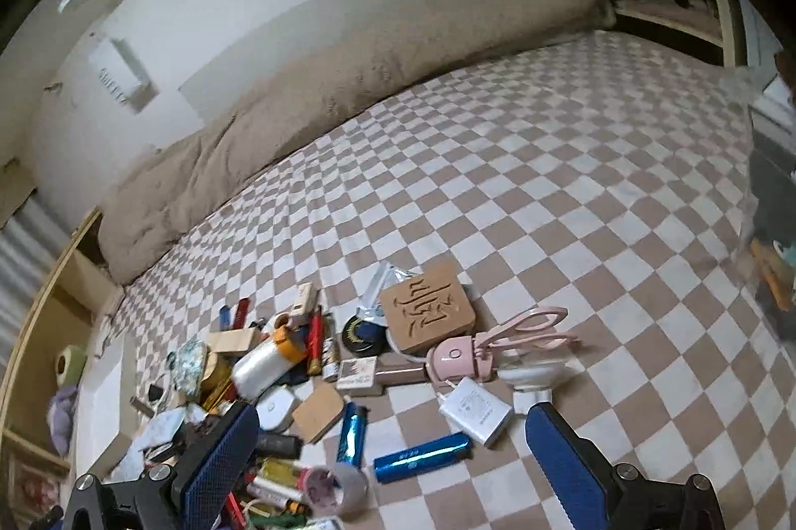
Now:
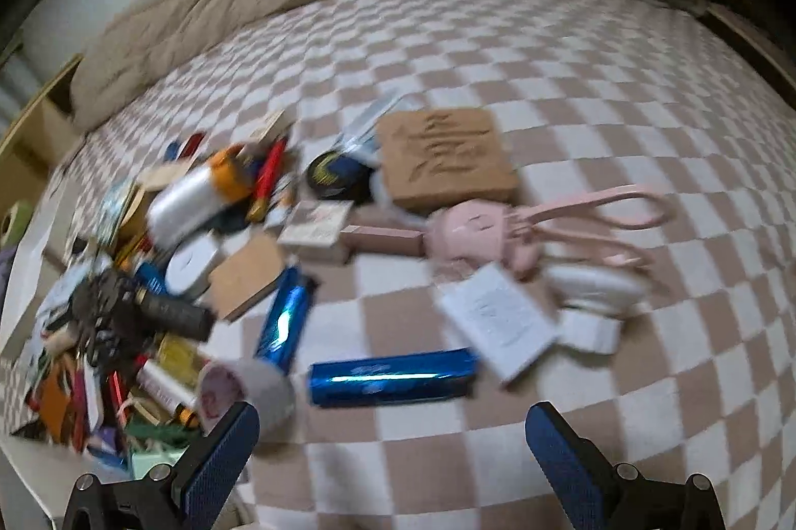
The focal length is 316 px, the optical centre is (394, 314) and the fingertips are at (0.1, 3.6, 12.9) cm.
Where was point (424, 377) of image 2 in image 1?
[441, 452]
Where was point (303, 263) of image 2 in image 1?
[355, 399]
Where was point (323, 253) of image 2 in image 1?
[367, 391]
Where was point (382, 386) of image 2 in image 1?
[418, 463]
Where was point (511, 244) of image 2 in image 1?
[475, 361]
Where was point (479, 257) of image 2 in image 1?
[458, 374]
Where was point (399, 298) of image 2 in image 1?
[419, 410]
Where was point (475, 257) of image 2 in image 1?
[456, 375]
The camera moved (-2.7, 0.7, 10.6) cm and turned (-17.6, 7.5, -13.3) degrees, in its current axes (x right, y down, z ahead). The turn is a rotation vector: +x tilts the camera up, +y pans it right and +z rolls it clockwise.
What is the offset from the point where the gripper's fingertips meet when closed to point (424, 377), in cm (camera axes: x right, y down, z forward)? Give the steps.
Same point in image 1: (441, 452)
Lens distortion: small
Without the rotation = (441, 452) rotated by (17.6, -7.5, 13.3) degrees = (378, 349)
Disparity in x = 378 - 424 = -46 px
Pixels from centre = 378 - 394 = -16 px
Depth = (focal length * move right - pixels from centre * move ahead) / disparity = (316 * (-2.7) - (-16) * 10.6) / (-46) = (-853.2 - (-169.6)) / (-46) = -683.6 / (-46) = 14.9 cm
Right of the camera = (x - centre x) * depth / focal length = (424 - 394) * 14.9 / 316 = 1.4 cm
Down from the camera = (y - centre y) * depth / focal length = (377 - 314) * 14.9 / 316 = 3.0 cm
From the fingertips = (right, down, depth) - fingertips = (1.4, 3.0, 14.9) - (0.1, 3.6, 12.9) = (1.3, -0.6, 2.0) cm
Would the fingertips close on that exact spot? no
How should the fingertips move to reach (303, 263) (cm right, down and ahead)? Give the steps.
Same point in image 1: (355, 399)
Lens distortion: too large to triangulate
Depth by eye ≈ 18.7 cm
Right of the camera ≈ -5.6 cm
Down from the camera ≈ -3.1 cm
From the fingertips = (right, down, depth) - fingertips = (-5.6, -3.1, 18.7) - (0.1, 3.6, 12.9) = (-5.7, -6.7, 5.8) cm
Would the fingertips close on that exact spot? no
